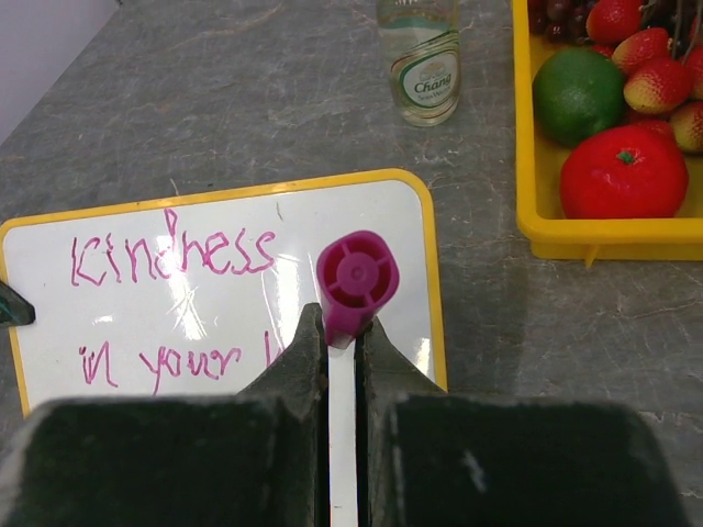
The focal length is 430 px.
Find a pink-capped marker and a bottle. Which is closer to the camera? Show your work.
Pink-capped marker: at (357, 269), depth ≈ 7.0 cm
Bottle: at (419, 30), depth ≈ 33.1 cm
Depths: 7.0 < 33.1
Closer: pink-capped marker
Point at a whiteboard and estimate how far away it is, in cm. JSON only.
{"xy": [174, 295], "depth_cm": 26.2}
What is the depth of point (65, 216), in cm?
27.8
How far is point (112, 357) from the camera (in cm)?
28.0
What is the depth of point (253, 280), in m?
0.246
